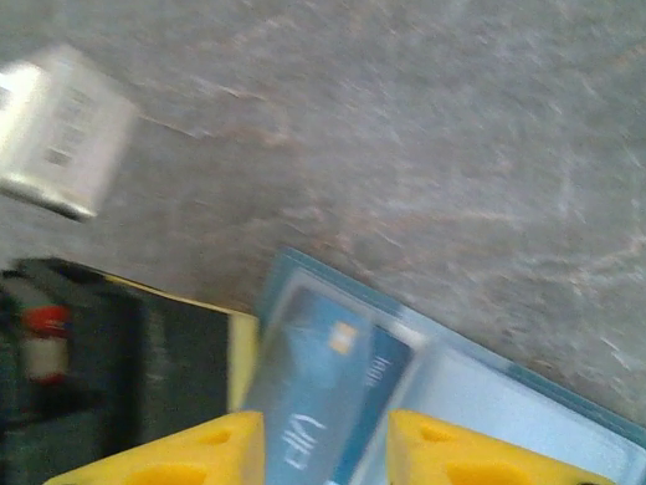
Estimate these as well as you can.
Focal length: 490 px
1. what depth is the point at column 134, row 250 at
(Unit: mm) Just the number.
239
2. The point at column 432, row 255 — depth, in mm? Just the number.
183
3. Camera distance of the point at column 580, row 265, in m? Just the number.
0.163
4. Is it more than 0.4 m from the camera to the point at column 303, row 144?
no
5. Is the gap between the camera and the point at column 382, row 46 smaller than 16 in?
yes
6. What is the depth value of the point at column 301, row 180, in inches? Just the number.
8.1
